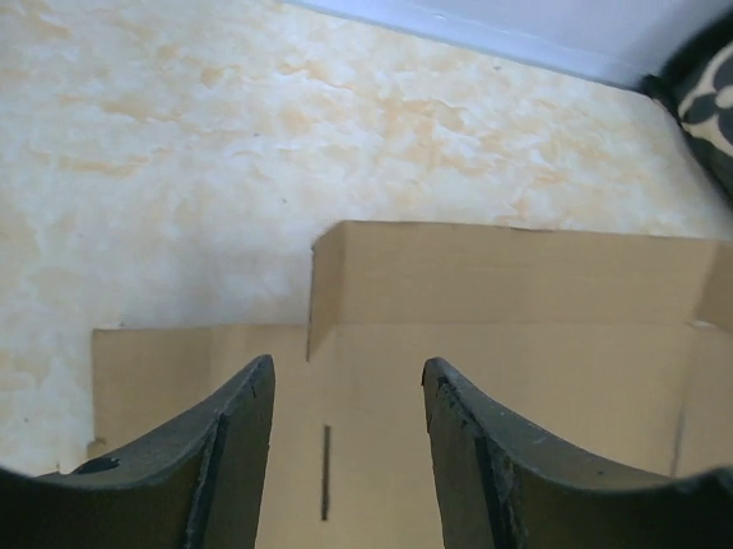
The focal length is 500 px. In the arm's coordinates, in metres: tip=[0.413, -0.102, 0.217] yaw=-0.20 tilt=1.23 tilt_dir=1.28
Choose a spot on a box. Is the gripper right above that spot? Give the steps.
Box: pixel (613, 338)
Spot straight below the gripper: (294, 427)
Error right in the image ≈ 0.215 m
Error up in the image ≈ 0.064 m
Image right, in the arm's axes = (cos(yaw), sin(yaw)) = (cos(-0.20), sin(-0.20)) = (0.980, -0.199)
Image up, in the arm's axes = (-sin(yaw), cos(yaw)) = (0.199, 0.980)
Move = error right · image right + error up · image up = 0.215 · (0.980, -0.199) + 0.064 · (0.199, 0.980) = (0.223, 0.020) m
Goal = tip + move = (0.413, -0.102) + (0.223, 0.020) = (0.636, -0.082) m
Length of the move = √(0.223² + 0.020²) = 0.224 m
Lined up (within 0.02 m)? 0.224 ≥ 0.02, so no
